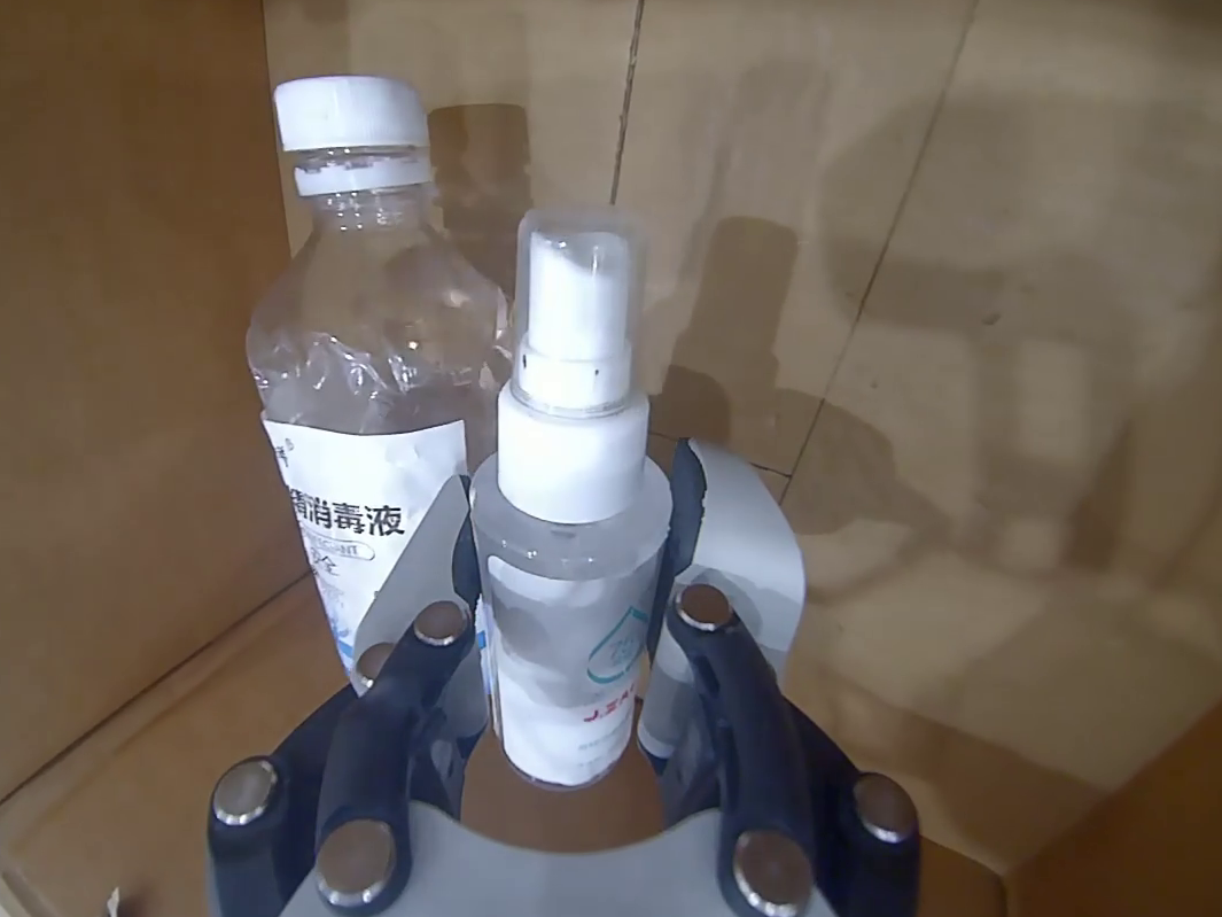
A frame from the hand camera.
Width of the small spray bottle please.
3.6 centimeters.
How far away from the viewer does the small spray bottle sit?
8.9 centimeters.
